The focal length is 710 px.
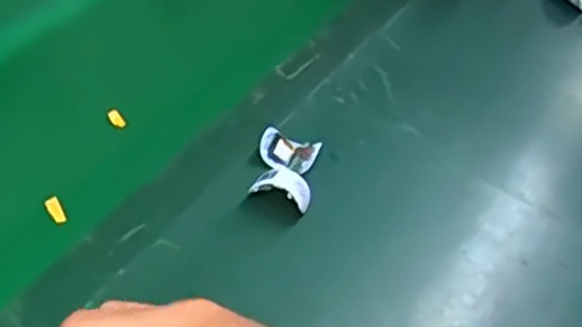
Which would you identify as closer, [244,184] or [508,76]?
[244,184]

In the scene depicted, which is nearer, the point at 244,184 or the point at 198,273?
the point at 198,273

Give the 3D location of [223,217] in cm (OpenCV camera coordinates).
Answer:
(-4.7, 3.7, 49.0)

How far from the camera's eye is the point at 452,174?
0.54 metres

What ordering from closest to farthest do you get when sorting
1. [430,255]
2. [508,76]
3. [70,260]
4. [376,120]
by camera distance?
[70,260] → [430,255] → [376,120] → [508,76]

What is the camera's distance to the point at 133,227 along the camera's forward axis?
1.538 ft

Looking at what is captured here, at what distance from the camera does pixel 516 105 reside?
0.63 m

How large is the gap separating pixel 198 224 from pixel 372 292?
0.409ft

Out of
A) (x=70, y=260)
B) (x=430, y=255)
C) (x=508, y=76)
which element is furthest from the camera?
(x=508, y=76)

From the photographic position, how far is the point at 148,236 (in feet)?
1.53

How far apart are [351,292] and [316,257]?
3.3 centimetres

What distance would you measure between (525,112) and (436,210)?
0.530ft

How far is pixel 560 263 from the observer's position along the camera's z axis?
0.51m

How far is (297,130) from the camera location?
55.2 cm

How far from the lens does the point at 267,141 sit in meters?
0.53

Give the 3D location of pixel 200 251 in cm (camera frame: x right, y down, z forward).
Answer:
(-6.0, 5.8, 46.8)

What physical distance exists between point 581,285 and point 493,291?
0.07 m

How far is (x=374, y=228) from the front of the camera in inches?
19.87

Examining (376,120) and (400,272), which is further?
(376,120)

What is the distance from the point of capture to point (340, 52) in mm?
618

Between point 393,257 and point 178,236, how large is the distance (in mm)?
148

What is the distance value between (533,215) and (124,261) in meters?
0.29

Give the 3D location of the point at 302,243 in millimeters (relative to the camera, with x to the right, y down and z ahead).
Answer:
(8, 55, 487)
